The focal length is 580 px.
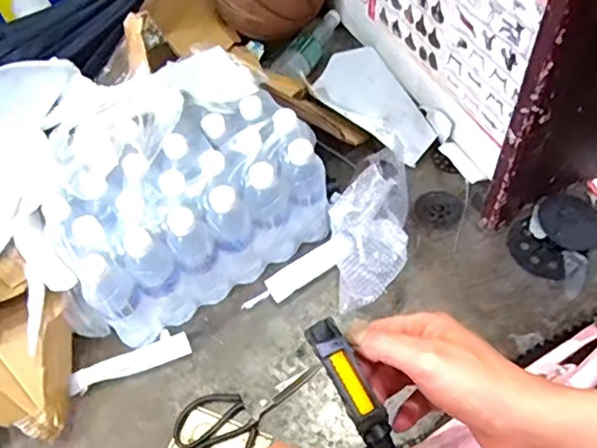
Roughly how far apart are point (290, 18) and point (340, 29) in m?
0.151

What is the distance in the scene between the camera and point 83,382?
0.843 metres

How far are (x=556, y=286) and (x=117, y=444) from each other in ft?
2.223

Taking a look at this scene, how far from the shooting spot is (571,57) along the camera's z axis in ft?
2.167

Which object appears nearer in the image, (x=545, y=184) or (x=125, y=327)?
(x=125, y=327)

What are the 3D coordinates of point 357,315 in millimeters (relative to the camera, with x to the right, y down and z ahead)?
(91, 140, 888)

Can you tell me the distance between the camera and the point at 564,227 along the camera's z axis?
919mm

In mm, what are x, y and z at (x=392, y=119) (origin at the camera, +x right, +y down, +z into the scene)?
(164, -182, 1017)

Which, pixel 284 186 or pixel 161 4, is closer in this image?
pixel 284 186

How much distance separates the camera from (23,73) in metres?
0.860

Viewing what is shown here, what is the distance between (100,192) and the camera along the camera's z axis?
2.624 feet

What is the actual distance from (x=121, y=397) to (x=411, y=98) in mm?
719

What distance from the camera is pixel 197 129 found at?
0.828 meters

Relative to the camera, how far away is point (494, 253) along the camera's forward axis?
0.922 metres

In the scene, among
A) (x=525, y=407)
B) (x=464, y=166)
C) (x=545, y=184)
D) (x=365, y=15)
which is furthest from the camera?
(x=365, y=15)

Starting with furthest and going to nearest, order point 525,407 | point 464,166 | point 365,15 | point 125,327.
point 365,15
point 464,166
point 125,327
point 525,407

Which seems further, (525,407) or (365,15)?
(365,15)

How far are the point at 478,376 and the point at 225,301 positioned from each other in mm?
619

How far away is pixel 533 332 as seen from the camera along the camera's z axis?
0.839 meters

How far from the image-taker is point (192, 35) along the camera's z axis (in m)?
1.220

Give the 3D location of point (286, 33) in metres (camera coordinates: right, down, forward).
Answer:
(-0.024, -0.374, 1.142)

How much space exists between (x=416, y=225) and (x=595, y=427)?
64.1 centimetres

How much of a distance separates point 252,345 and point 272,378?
6.2cm
